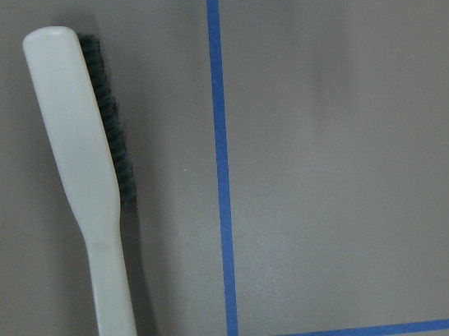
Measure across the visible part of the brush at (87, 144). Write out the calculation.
Actual span ≈ 22.0 cm
Endpoints: (56, 26), (133, 318)
Apparent span = √((133 - 56)² + (318 - 26)²) = 302 px
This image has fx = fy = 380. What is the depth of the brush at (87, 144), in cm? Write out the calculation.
Distance = focal length · actual span / apparent span = 380 · 22.0 / 302 = 27.7 cm
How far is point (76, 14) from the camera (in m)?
0.312
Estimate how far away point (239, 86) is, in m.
0.326
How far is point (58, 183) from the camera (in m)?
0.323
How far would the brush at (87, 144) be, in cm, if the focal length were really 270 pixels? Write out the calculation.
Distance = focal length · actual span / apparent span = 270 · 22.0 / 302 = 19.7 cm
